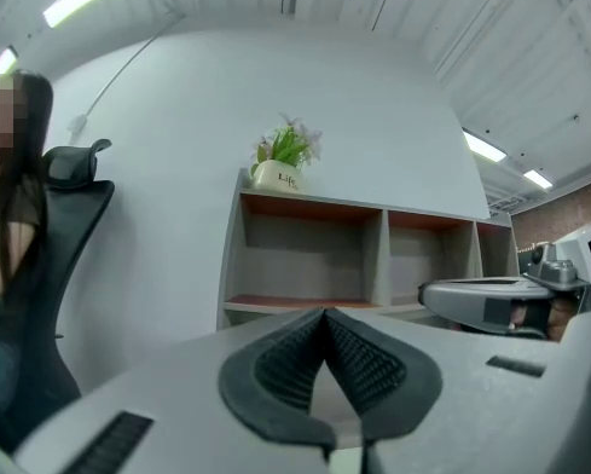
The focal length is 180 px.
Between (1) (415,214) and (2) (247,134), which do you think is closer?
(1) (415,214)

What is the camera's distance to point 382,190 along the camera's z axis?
0.525 metres

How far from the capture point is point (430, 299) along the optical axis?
126 mm

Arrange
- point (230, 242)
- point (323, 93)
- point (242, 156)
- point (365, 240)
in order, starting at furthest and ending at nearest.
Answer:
point (323, 93) → point (242, 156) → point (365, 240) → point (230, 242)

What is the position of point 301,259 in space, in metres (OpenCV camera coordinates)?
(0.015, 0.057, 0.461)

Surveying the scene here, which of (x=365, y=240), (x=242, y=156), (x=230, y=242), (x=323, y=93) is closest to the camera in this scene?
(x=230, y=242)

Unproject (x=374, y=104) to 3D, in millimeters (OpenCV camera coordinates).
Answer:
(325, -574, 621)

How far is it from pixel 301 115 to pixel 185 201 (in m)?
0.479

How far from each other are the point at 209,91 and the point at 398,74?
1.028 metres

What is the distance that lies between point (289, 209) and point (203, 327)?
0.356 metres

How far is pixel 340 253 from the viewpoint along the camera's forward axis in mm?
468

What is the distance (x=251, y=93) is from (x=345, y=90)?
1.306ft

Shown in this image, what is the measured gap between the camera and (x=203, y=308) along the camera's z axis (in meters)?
0.427

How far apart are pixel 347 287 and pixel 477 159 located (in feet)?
8.743

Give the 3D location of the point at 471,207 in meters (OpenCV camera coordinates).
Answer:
(0.723, -0.111, 0.539)

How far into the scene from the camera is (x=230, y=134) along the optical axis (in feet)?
1.775

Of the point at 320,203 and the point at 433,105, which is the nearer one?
the point at 320,203

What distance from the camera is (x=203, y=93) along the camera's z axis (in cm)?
58.3

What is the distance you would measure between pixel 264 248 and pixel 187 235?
0.212m

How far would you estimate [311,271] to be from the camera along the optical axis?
1.496 ft

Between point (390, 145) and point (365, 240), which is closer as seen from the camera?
point (365, 240)

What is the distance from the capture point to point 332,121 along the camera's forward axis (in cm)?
57.9

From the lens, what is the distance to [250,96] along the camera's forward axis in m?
0.589
